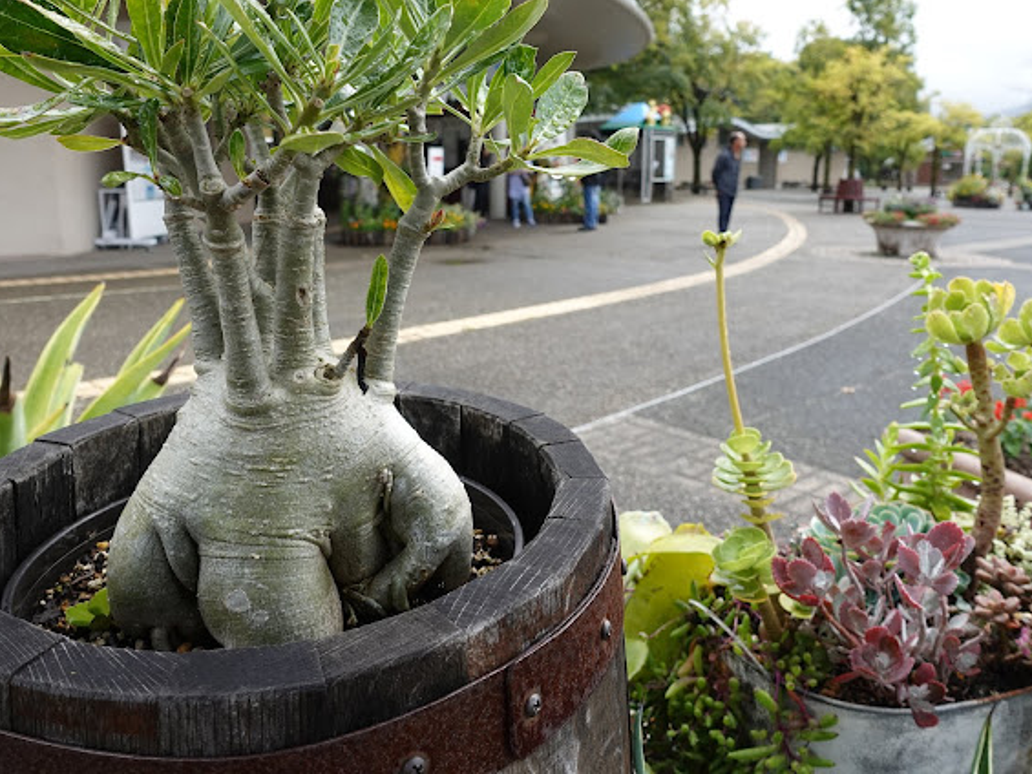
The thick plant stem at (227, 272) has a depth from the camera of 789 mm.
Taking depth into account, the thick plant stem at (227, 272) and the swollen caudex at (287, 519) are 184 mm apart.
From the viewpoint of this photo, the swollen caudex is 846 mm away.
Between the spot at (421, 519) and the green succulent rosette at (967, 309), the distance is 500 mm.
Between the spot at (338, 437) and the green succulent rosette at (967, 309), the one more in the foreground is the spot at (338, 437).
